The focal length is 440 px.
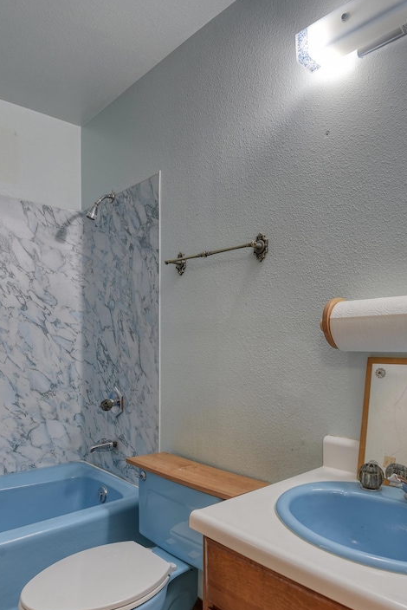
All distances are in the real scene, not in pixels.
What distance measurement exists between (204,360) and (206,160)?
0.82 m

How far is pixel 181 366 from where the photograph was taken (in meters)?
1.95

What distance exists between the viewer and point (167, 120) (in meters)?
2.09

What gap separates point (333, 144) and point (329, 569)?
1.17 metres

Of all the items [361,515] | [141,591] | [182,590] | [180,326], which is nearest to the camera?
[361,515]

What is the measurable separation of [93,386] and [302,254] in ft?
5.46

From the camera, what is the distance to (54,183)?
8.86 ft

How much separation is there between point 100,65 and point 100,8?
1.26ft

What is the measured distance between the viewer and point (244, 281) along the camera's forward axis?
1.66m

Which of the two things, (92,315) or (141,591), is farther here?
(92,315)

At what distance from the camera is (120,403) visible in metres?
2.36

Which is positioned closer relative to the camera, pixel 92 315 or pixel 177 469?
pixel 177 469

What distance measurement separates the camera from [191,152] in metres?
1.94

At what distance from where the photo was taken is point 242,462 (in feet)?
5.28

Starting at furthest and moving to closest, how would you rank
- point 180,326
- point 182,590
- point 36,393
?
point 36,393 > point 180,326 > point 182,590

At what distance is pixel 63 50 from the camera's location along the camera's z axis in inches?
82.1

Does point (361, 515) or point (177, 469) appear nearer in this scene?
point (361, 515)

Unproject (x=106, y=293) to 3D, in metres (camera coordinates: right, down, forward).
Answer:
(-0.56, -0.06, 2.55)

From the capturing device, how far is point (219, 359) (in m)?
1.75

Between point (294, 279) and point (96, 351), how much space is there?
1.51m

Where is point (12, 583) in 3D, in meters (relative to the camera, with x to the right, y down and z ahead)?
(-0.75, 1.10, 1.67)

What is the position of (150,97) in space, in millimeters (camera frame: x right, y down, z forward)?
(-257, -994, 2216)

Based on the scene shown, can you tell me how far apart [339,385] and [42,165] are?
7.11 ft
